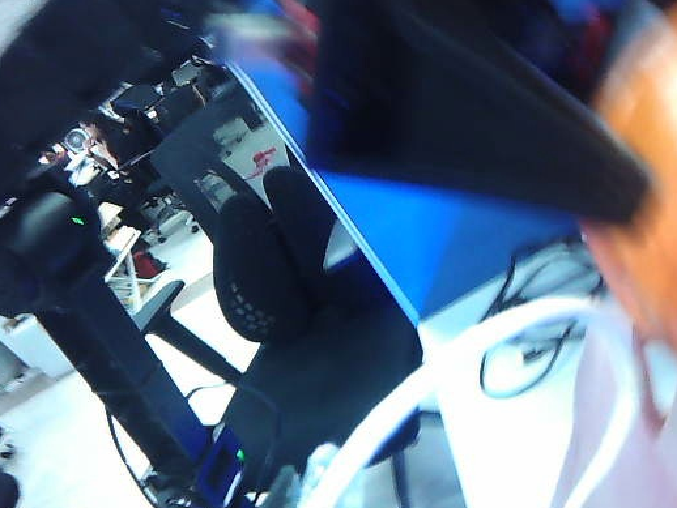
Operator: What's the camera depth reading for point (289, 290)? I need it in cm.
Robot: 144 cm.
Operator: Find the distance between point (424, 492) and the camera. I need it in cm.
Robot: 151 cm.
Operator: Distance of point (34, 388) from the lens? I need it in cm.
Robot: 388 cm.
Operator: Kindly provide the distance between point (639, 217) and point (122, 146). I need it in cm.
Robot: 508 cm.
Operator: Which is farther out, point (388, 159) or point (446, 483)?
Robot: Point (446, 483).
